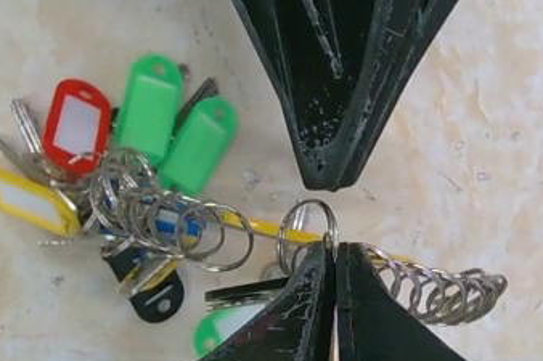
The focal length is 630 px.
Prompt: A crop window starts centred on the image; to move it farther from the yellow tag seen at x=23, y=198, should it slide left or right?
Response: right

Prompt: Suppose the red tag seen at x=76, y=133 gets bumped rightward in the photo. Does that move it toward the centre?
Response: yes

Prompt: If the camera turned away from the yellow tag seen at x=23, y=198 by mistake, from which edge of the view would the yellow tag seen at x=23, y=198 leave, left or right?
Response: left

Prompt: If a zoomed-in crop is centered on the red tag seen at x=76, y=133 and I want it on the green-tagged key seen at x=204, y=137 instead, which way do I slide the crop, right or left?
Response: right

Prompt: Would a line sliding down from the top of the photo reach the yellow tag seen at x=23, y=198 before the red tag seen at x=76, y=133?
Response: no

